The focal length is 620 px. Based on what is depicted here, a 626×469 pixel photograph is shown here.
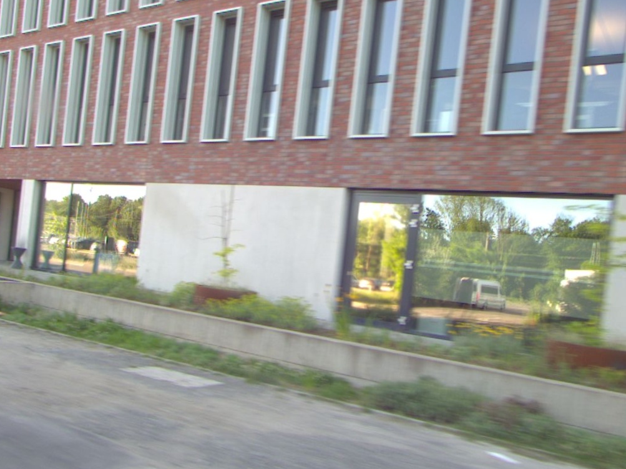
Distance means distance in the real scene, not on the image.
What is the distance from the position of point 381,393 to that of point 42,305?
27.2 feet

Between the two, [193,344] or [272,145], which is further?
[272,145]

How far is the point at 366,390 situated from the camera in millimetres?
8263

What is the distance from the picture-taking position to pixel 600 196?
973 centimetres

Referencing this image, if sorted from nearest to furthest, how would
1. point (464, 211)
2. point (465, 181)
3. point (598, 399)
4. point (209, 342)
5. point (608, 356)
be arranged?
point (598, 399), point (608, 356), point (209, 342), point (465, 181), point (464, 211)

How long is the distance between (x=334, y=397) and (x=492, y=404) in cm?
190

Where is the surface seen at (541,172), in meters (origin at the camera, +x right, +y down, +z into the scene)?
(3.75, -0.97, 10.26)

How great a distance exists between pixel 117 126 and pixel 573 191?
11.5 metres

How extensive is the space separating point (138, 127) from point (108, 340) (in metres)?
7.91

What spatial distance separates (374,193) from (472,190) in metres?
2.02

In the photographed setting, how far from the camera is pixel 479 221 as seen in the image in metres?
17.4

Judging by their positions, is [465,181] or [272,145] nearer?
[465,181]

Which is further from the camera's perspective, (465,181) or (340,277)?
(340,277)

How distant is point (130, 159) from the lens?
52.7 feet

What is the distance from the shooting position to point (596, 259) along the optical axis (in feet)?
32.3

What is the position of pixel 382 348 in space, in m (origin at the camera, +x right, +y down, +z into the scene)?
(1.01, 1.60, 8.82)

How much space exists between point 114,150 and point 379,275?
27.9 ft

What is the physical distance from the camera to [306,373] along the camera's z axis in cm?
845

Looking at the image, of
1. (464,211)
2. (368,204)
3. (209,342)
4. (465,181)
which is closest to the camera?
(209,342)

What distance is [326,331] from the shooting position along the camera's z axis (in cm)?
1062

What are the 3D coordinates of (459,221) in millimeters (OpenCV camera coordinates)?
(4195, -340, 17700)

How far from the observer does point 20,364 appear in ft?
25.0

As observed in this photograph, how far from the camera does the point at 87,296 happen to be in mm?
12080
